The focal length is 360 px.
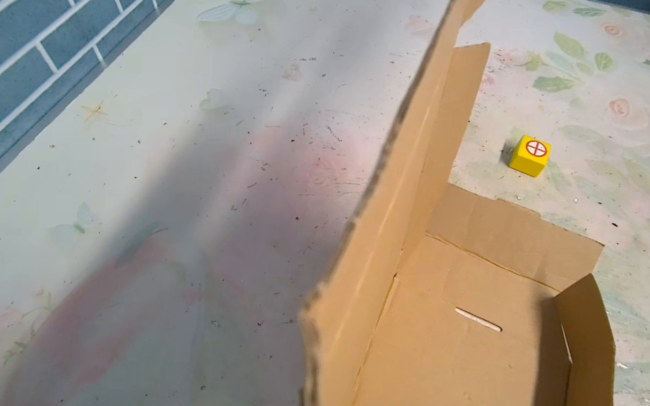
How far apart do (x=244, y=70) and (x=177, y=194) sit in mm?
184

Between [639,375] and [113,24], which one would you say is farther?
[113,24]

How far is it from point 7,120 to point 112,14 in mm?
187

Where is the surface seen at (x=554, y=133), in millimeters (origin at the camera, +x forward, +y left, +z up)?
(421, -258, 70)

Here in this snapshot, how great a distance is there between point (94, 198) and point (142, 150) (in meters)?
0.069

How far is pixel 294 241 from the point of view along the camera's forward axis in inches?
13.30

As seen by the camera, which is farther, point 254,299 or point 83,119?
point 83,119

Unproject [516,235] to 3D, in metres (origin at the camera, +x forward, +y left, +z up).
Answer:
(0.318, -0.167, -0.028)

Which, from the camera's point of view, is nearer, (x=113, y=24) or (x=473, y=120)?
(x=473, y=120)

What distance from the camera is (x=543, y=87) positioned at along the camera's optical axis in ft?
1.516

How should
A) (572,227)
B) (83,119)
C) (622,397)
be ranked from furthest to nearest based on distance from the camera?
1. (83,119)
2. (572,227)
3. (622,397)

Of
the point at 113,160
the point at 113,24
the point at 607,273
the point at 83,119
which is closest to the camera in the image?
the point at 607,273

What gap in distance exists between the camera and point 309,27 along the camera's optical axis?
518mm

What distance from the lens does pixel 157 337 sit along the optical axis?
0.287 m

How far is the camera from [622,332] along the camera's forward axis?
0.300m

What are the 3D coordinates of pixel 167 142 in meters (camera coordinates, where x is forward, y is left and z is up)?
(0.401, 0.174, 0.060)

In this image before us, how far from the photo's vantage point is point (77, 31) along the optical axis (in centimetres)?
45.4

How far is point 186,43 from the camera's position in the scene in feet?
1.613

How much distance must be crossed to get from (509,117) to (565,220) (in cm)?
13.3

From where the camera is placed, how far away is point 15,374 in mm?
269

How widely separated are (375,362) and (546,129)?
32.2 centimetres

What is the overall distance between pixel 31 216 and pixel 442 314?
396 millimetres

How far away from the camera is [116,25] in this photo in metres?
0.503
